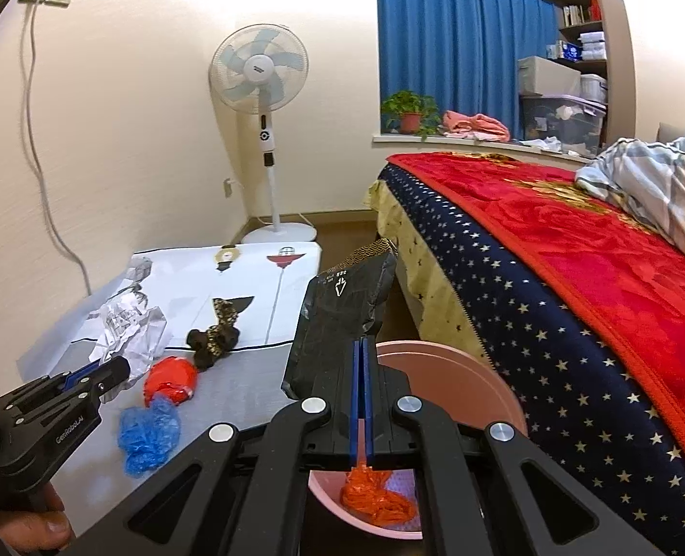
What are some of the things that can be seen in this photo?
Fan, bed, curtain, potted plant, bin, crumpled bags

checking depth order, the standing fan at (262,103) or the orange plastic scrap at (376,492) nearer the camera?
The orange plastic scrap

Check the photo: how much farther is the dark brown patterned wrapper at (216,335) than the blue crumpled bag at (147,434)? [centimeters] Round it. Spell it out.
Fourteen centimetres

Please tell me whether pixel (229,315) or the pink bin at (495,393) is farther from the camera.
Pixel (229,315)

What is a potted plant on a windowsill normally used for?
Decorating a room

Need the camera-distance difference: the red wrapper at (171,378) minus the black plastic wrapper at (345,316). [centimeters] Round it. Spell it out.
Fifteen centimetres

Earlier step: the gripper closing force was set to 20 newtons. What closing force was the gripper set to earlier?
20 newtons

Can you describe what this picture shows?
A gripper holds a dark plastic wrapper over a pink bin in a bedroom, beside a table with crumpled litter and a bed with a red blanket.

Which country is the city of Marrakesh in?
Marrakesh is in Morocco.

